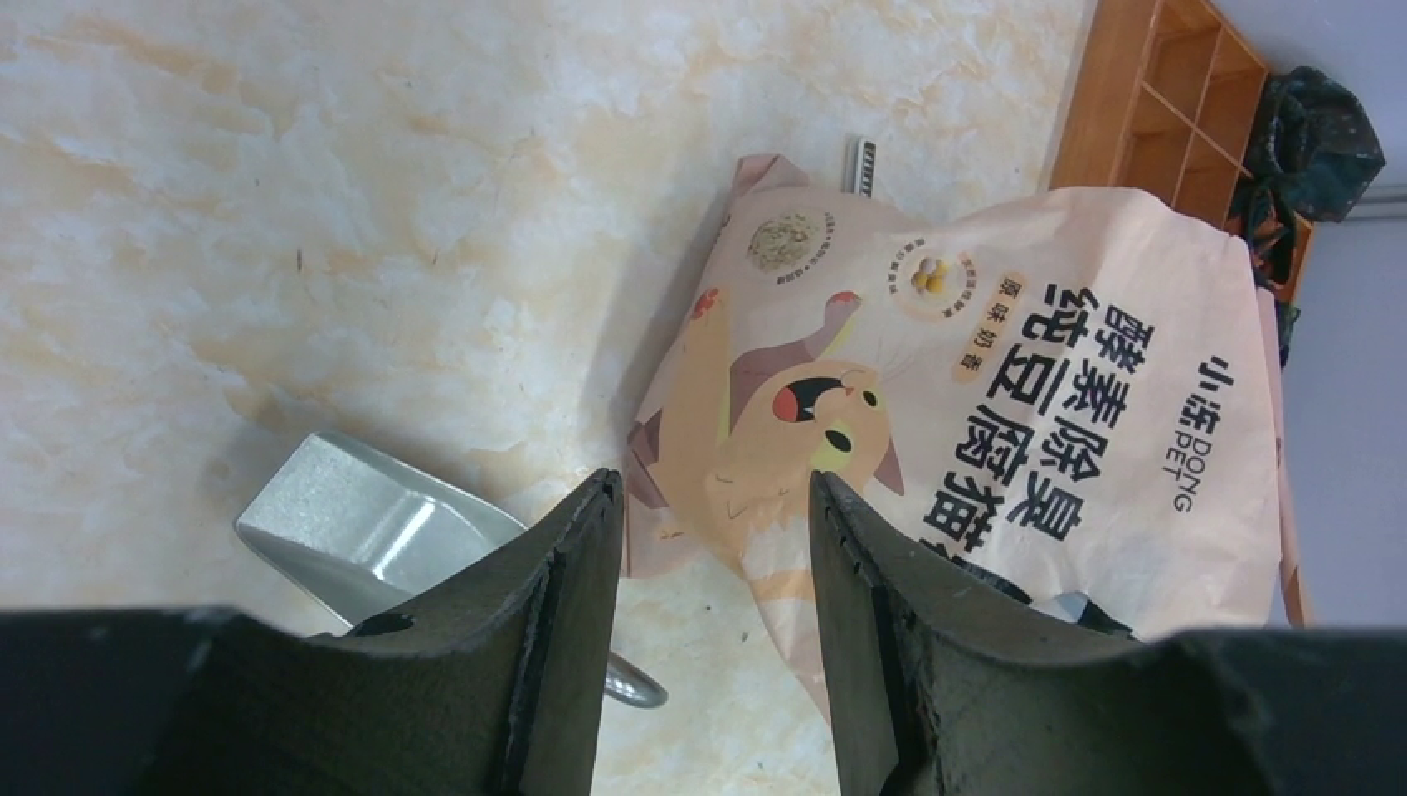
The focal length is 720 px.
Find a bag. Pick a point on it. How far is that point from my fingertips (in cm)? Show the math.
Where the fingertips would meet: pixel (715, 491), depth ≈ 14.9 cm
Bag: pixel (999, 360), depth ≈ 29.1 cm
Ahead = object depth - fingertip depth = 29.1 - 14.9 = 14.2 cm
Right of the fingertips ≈ 11.6 cm
Down from the fingertips ≈ -3.5 cm
Straight-line distance = √(ahead² + right² + down²) = √(14.2² + 11.6² + (-3.5)²) = 18.7 cm
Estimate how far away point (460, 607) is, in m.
0.079
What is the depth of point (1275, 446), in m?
0.283
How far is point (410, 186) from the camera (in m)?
0.326
